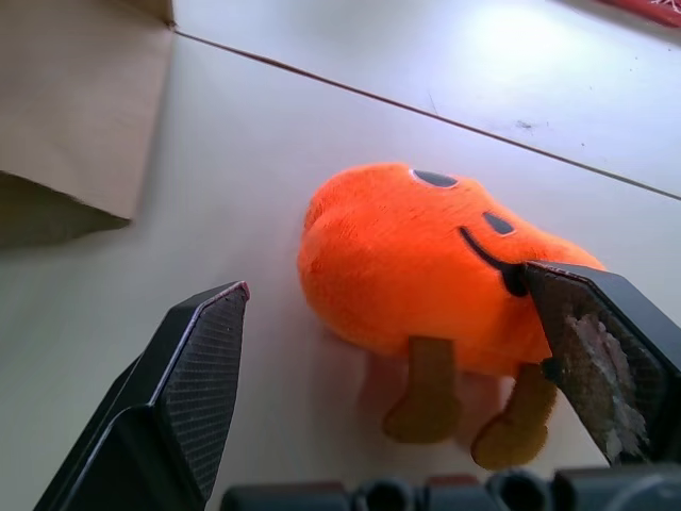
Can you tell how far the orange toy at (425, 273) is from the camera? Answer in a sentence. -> The camera is separated from the orange toy at (425, 273) by 10.6 cm.
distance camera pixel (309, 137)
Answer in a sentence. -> From the look of it, pixel (309, 137) is 18.3 cm from the camera.
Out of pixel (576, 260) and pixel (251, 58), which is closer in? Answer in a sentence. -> Between pixel (576, 260) and pixel (251, 58), the one more in the foreground is pixel (576, 260).
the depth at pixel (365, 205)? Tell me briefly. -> In camera coordinates, pixel (365, 205) has a depth of 11.8 cm.
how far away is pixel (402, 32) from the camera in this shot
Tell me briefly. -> Pixel (402, 32) has a depth from the camera of 24.4 cm.
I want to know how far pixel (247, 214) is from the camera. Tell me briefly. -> Pixel (247, 214) lies at roughly 15.5 cm from the camera.
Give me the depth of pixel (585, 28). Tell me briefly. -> The photo places pixel (585, 28) at a depth of 28.3 cm.
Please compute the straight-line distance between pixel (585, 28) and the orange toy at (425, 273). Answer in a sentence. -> Taking depth into account, pixel (585, 28) and the orange toy at (425, 273) are 28.1 cm apart.
